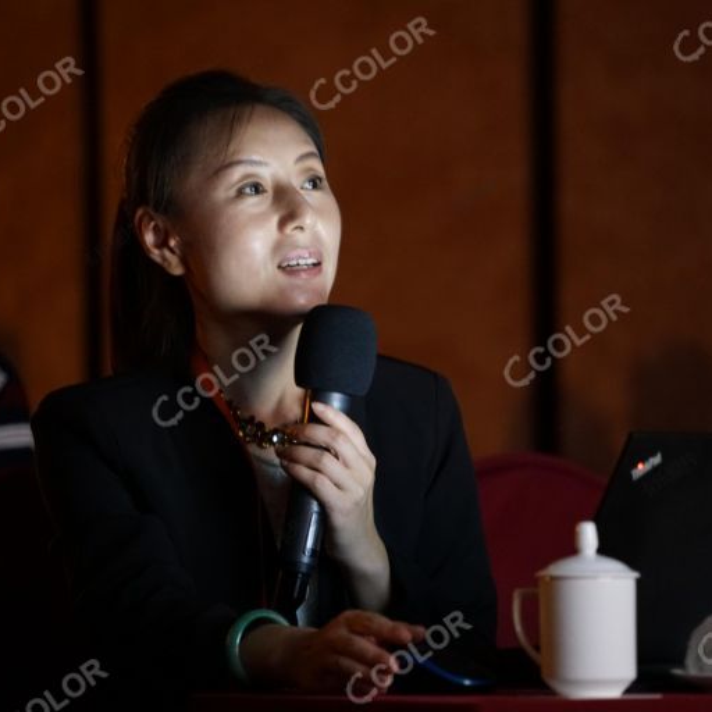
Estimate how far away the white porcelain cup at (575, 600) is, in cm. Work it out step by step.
Edges: (581, 521), (581, 700)
Real size ~ 14.6 cm
Size in the image = 700 - 521 = 179 px
Focal length ~ 5320 px
Distance from the camera = focal length * real size / size in the image = 5320 * 14.6 / 179 = 433.9 cm
